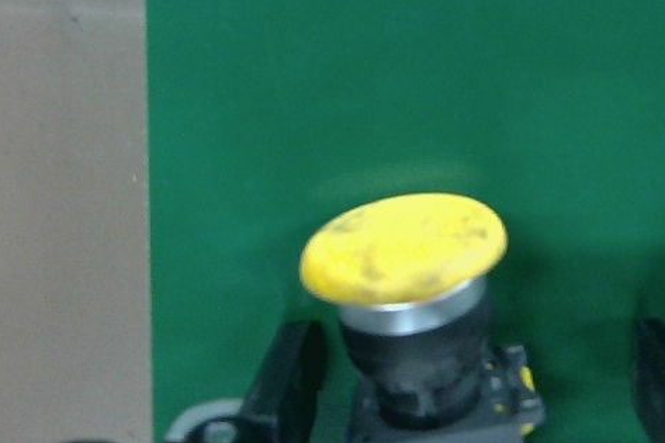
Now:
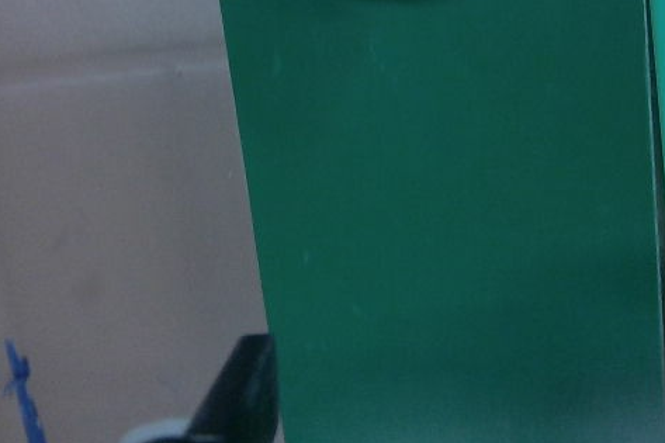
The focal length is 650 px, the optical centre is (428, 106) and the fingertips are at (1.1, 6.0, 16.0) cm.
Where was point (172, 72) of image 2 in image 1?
[65, 15]
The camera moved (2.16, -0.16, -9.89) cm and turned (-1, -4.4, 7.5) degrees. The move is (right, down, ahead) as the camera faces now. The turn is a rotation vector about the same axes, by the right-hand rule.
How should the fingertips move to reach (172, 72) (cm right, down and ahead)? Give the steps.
Same point in image 1: (65, 15)
Lens distortion: small
Corrected for the turn = (65, 15) rotated by (1, 4.4, -7.5) degrees = (118, 50)
Disparity in x = 118 - 172 = -54 px
Pixels from centre = 118 - 428 = -310 px
Depth = (focal length × move right - pixels from centre × move ahead) / disparity = (650 × 2.16 - (-310) × (-9.89)) / (-54) = (1404 - 3065.9) / (-54) = -1661.9 / (-54) = 30.8 cm
Right of the camera = (x - centre x) × depth / focal length = (172 - 428) × 30.8 / 650 = -12.1 cm
Down from the camera = (y - centre y) × depth / focal length = (72 - 106) × 30.8 / 650 = -1.6 cm
From the fingertips = (right, down, depth) - fingertips = (-12.1, -1.6, 30.8) - (1.1, 6.0, 16.0) = (-13.2, -7.6, 14.8) cm
Would closing now pinch that exact spot? no
